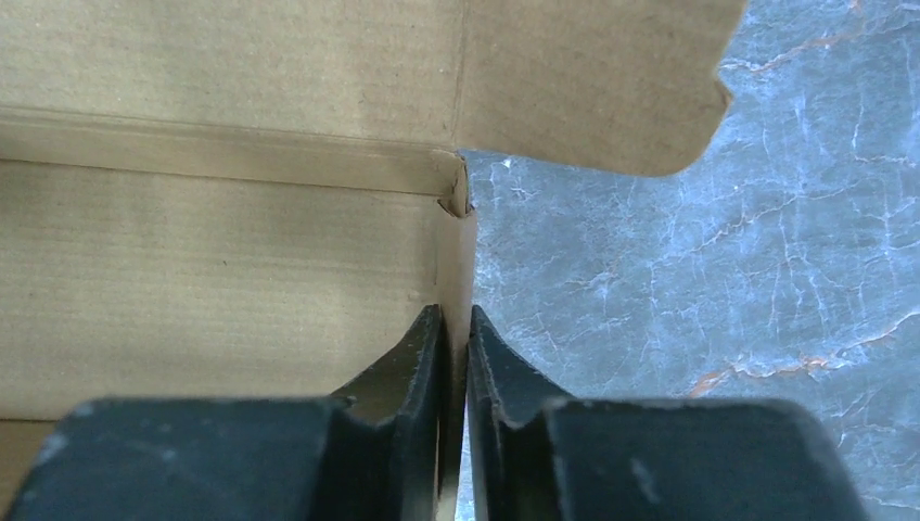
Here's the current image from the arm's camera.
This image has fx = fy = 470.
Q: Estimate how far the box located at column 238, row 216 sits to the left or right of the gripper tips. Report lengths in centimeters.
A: Left: 7.1 centimeters.
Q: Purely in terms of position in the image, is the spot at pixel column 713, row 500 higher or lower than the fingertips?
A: Lower.
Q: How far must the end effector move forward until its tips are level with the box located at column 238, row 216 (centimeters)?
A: 2.8 centimeters.
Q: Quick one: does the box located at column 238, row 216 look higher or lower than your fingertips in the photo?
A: Higher.
